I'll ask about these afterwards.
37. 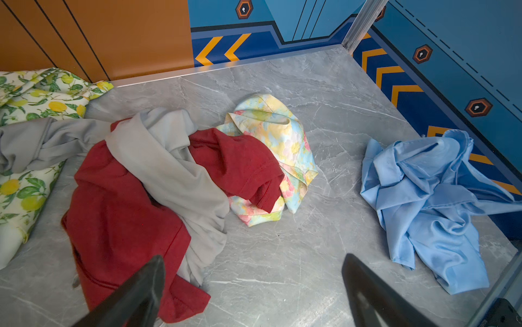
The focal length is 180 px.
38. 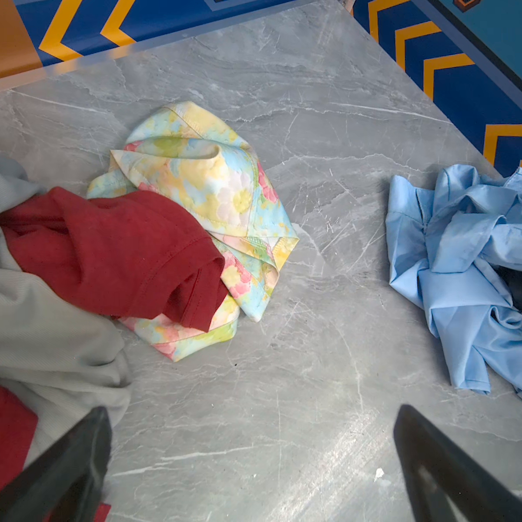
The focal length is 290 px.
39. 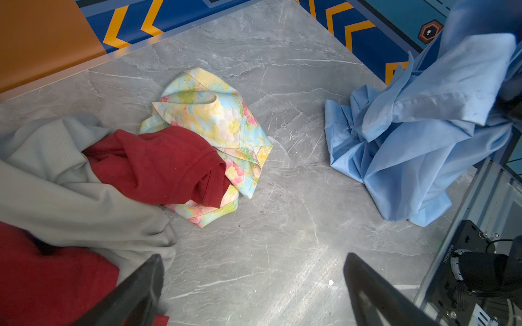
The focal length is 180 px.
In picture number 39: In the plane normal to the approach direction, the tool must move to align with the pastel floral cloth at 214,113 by 5.3 cm left and 2.7 cm up.
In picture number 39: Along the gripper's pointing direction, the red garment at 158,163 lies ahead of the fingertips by 13.0 cm.
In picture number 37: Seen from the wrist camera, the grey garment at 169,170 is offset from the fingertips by 10.7 cm left.
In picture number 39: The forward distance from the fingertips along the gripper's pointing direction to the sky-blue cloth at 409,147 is 19.1 cm.
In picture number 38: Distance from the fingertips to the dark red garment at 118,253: 15.8 cm.
